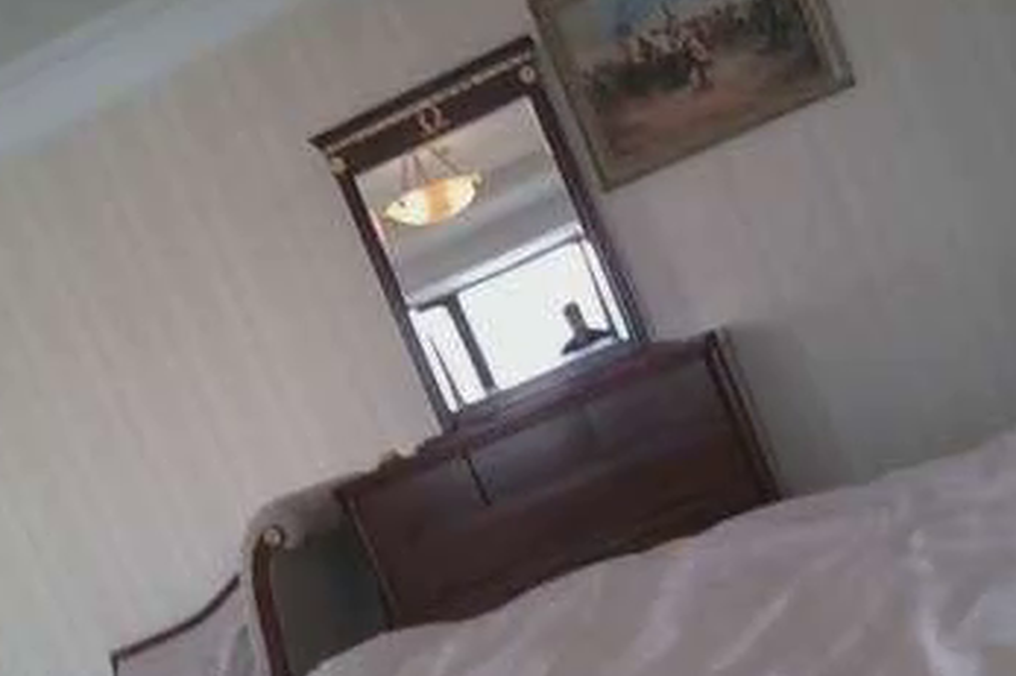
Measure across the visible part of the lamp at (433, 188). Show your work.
Actual size ≈ 23.0 cm
Edges: (414, 227), (448, 159)
Size in pixels = sqrt((448 - 414)^2 + (227 - 159)^2) = 76 px
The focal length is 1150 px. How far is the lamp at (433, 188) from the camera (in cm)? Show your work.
Depth = focal length * actual size / size in pixels = 1150 * 23.0 / 76 = 348.0 cm
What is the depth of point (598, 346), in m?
3.50
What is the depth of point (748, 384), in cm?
348.8
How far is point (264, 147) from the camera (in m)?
3.55
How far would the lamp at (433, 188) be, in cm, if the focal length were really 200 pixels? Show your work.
Depth = focal length * actual size / size in pixels = 200 * 23.0 / 76 = 60.5 cm
